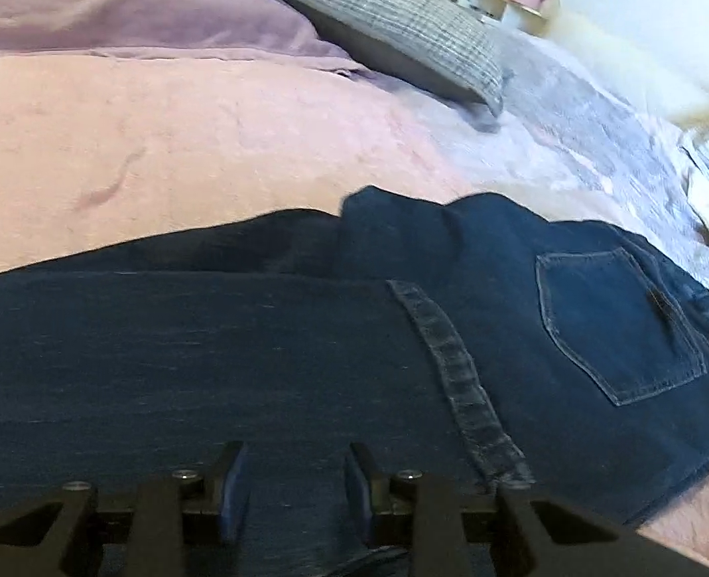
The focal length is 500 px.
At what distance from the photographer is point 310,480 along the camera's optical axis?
157 millimetres

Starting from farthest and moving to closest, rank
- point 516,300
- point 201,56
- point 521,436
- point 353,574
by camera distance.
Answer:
point 201,56 → point 516,300 → point 521,436 → point 353,574

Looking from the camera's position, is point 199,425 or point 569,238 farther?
point 569,238

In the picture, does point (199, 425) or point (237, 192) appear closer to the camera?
point (199, 425)

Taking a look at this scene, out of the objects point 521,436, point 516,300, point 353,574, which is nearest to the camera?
point 353,574

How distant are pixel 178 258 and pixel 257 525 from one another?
0.129 meters

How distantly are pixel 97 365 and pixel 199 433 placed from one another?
4.7 centimetres

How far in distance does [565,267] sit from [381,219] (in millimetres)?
131

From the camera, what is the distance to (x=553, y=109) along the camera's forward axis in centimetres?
77.3

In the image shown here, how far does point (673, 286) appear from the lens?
0.341 m

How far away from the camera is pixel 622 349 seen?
0.909 ft

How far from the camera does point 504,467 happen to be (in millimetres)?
187

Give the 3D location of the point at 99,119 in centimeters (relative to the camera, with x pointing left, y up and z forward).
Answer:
(21.6, 15.3, 37.1)

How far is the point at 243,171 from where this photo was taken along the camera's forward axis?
37.2 cm

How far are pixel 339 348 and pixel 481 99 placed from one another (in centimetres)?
50.0

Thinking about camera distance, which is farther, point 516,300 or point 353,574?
point 516,300

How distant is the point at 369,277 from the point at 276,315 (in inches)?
2.33

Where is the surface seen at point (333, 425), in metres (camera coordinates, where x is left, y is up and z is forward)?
(0.007, -0.050, 0.177)

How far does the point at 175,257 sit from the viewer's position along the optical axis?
0.711ft

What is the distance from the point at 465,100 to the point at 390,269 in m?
0.443

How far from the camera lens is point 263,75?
0.525 metres

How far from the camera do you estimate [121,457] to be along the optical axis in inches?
5.46

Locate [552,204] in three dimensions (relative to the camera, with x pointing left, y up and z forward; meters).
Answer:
(-0.209, 0.091, 0.487)
